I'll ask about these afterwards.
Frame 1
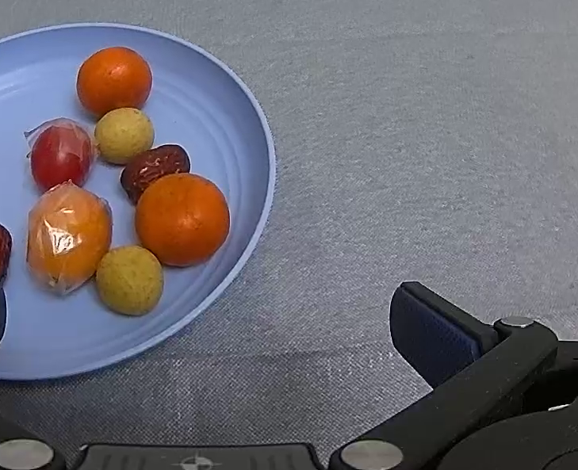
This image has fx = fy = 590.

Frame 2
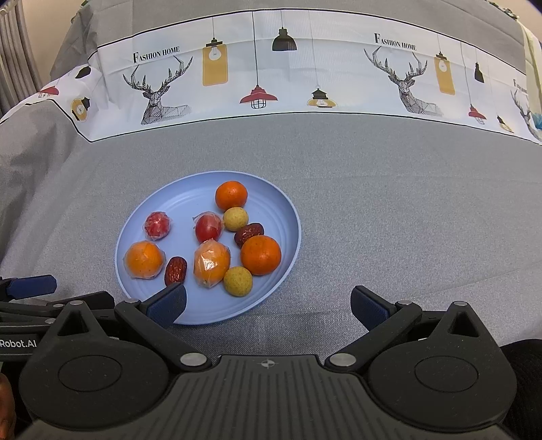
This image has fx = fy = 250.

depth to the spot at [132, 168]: 39.0 cm.
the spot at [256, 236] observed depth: 24.1 cm.
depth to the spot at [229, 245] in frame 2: 26.8 cm.
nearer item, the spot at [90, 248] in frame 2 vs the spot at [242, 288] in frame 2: The spot at [242, 288] in frame 2.
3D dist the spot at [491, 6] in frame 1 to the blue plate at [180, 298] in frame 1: 29.1 cm.
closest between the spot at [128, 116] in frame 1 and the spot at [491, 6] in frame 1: The spot at [128, 116] in frame 1.
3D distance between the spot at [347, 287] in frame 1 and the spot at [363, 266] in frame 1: 1.3 cm.
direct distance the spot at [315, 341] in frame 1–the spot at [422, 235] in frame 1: 7.2 cm.
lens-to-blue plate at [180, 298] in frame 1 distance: 23.0 cm.
